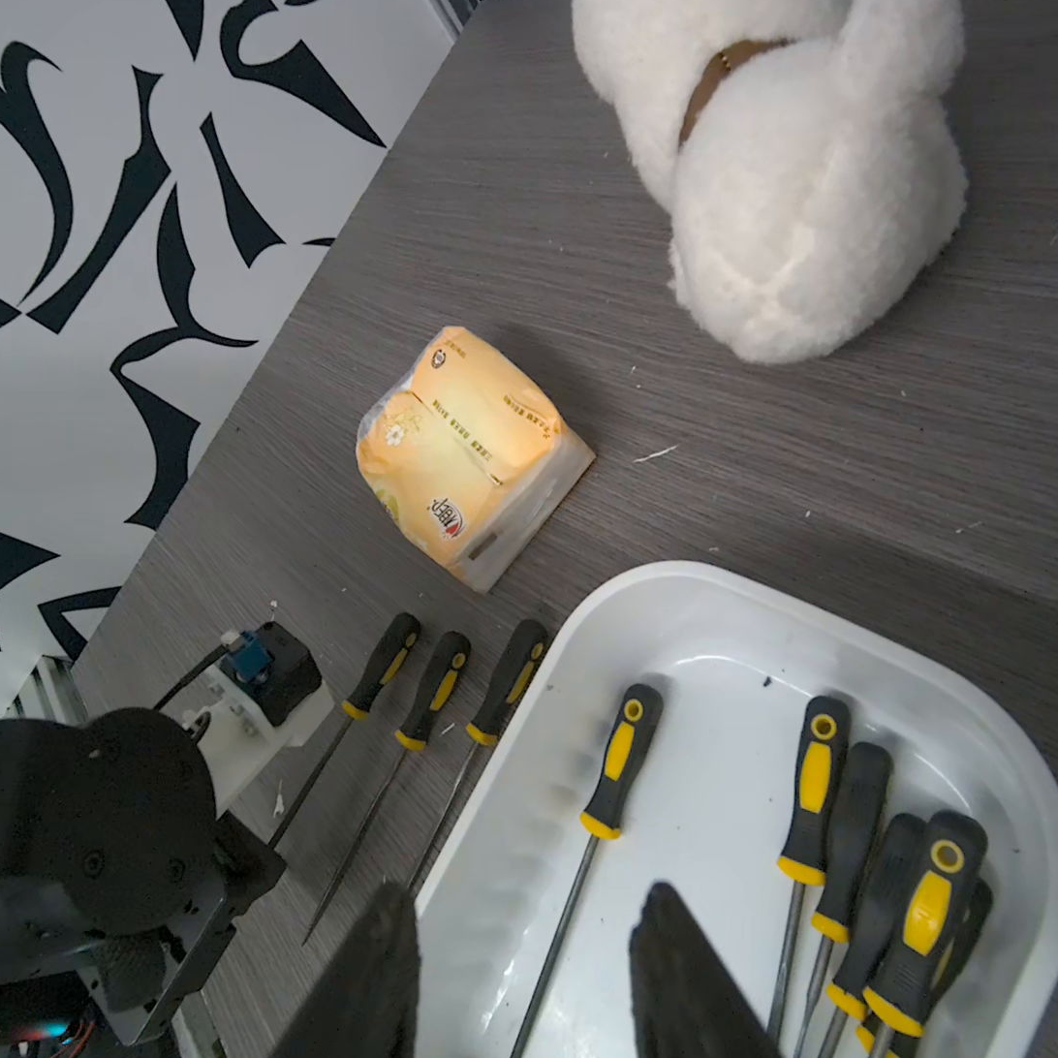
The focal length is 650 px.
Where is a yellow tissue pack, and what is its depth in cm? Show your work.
Position in the image: (469, 452)
Edge pixels: (402, 530), (532, 382)
Size in pixels = sqrt((532 - 402)^2 + (530 - 382)^2) = 197 px
True size ≈ 10.3 cm
Distance from the camera = focal length * true size / size in pixels = 650 * 10.3 / 197 = 34.0 cm
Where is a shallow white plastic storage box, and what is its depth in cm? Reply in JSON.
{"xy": [740, 650], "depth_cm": 26.8}
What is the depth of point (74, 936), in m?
0.179
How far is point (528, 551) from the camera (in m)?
0.361
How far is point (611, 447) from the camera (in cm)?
35.7
